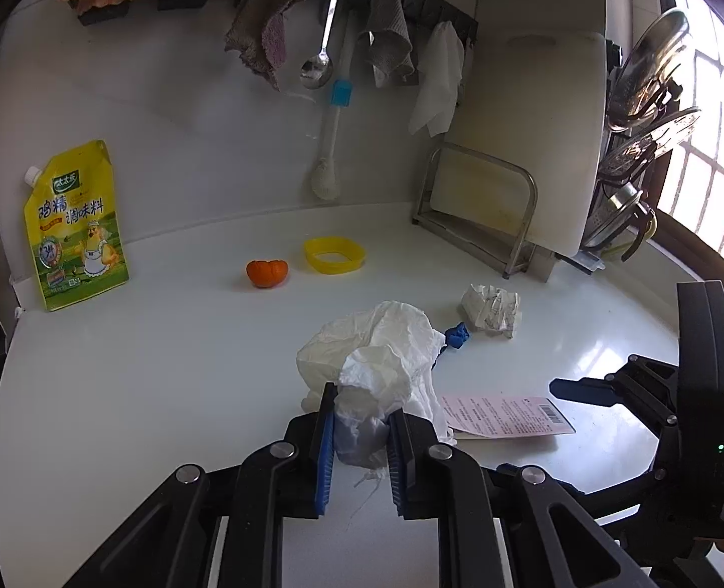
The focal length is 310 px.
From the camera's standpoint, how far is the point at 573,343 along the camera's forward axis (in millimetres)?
327

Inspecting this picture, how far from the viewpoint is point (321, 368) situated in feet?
0.389

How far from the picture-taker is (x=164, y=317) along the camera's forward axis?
25.8cm

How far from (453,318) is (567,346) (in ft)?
0.527

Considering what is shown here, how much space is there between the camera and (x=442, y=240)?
0.531 m

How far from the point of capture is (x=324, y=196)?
0.437 meters

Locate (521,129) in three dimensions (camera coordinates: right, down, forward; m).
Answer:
(0.243, -0.257, 0.377)

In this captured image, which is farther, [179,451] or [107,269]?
[107,269]

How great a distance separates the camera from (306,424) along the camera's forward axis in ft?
0.295

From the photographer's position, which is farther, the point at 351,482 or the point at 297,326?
the point at 297,326

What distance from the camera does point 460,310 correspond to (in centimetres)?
34.6

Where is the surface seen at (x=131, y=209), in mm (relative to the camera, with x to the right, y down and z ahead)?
(-276, -107, 284)

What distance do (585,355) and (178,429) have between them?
0.435m

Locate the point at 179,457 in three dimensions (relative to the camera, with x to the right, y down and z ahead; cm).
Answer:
(-11.8, 10.3, 15.1)

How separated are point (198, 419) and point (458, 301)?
0.306 metres

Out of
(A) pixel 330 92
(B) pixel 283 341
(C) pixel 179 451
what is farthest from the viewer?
(A) pixel 330 92

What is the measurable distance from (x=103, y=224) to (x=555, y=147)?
0.591 meters

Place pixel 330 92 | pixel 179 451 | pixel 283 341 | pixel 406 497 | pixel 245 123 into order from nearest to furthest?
1. pixel 406 497
2. pixel 179 451
3. pixel 283 341
4. pixel 245 123
5. pixel 330 92

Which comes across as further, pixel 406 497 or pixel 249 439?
pixel 249 439

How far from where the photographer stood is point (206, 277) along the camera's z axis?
324mm

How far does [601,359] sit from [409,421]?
36.9 centimetres

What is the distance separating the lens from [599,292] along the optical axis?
1.620 ft
